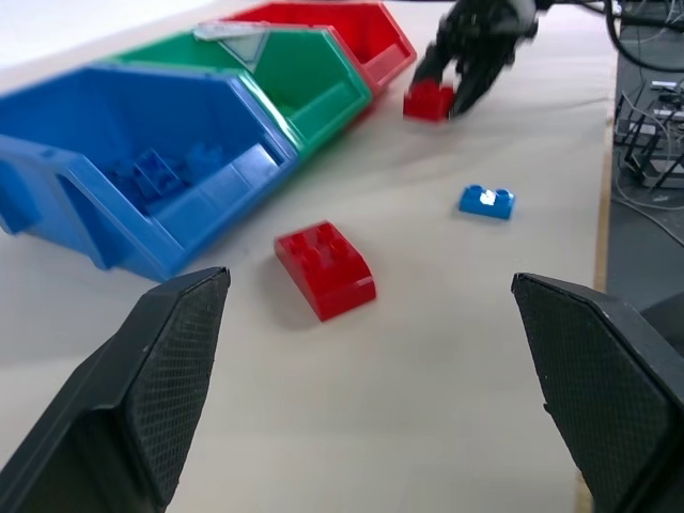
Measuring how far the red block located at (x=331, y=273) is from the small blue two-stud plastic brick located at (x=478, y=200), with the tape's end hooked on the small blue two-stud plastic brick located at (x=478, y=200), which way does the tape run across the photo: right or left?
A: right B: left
B: left
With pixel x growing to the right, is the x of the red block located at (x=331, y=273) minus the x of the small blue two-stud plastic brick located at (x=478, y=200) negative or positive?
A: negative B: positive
A: negative
